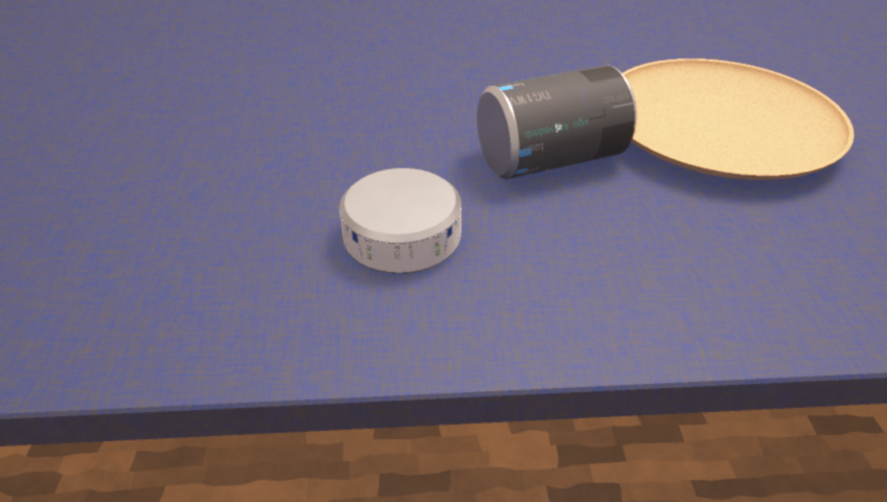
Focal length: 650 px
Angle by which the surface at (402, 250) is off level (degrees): 90 degrees
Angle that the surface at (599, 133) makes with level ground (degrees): 82 degrees
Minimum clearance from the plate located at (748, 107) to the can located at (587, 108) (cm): 0.5 cm
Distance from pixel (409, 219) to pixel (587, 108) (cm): 17.0 cm
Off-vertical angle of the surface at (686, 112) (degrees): 90 degrees
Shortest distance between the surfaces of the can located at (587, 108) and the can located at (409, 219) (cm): 5.4 cm
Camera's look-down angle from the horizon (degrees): 41 degrees
